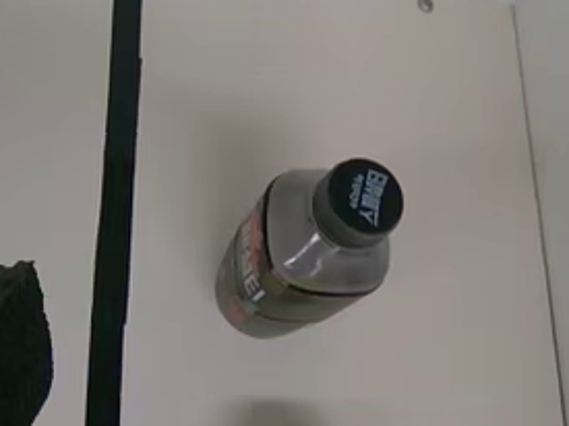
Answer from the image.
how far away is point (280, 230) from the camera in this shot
40.1 cm
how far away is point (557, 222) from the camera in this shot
59.2 cm
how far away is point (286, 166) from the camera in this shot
55.7 cm
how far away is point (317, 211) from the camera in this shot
37.7 cm
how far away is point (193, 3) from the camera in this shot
58.0 cm
